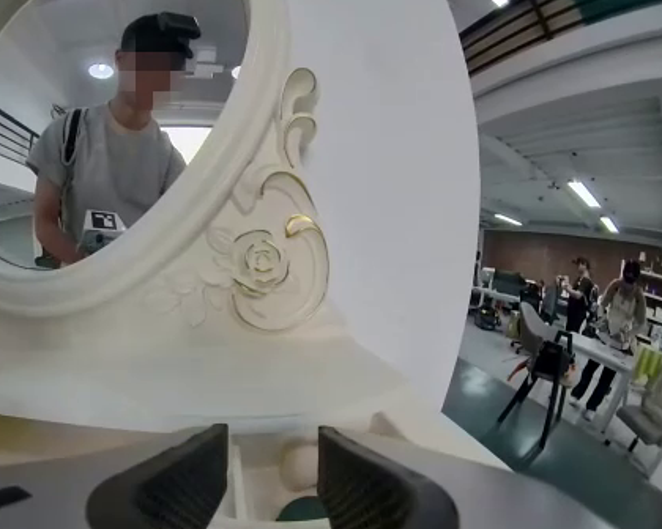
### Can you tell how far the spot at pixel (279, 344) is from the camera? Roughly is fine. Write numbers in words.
two hundred sixty millimetres

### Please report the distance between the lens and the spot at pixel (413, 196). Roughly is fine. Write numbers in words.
three hundred fifty-three millimetres

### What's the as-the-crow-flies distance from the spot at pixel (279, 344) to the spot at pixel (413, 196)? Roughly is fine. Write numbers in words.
two hundred seventy-nine millimetres

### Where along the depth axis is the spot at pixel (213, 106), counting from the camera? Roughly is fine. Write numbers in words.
two hundred forty millimetres

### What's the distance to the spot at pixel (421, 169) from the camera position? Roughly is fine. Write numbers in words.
three hundred fifty-nine millimetres

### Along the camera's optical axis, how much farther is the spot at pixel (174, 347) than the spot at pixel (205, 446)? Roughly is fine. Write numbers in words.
one hundred fifty millimetres

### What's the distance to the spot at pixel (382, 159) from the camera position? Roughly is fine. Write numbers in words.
three hundred seventeen millimetres

